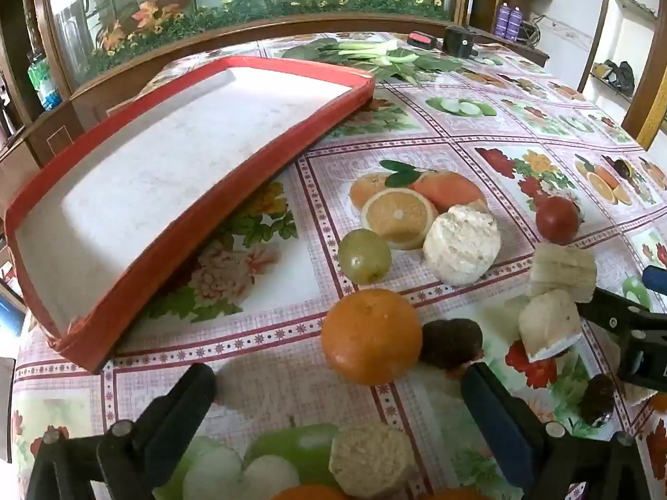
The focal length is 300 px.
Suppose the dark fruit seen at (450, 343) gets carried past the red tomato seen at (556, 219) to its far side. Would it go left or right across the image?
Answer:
Right.
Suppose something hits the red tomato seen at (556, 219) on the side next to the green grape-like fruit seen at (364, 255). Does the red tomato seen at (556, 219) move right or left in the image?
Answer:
Right.
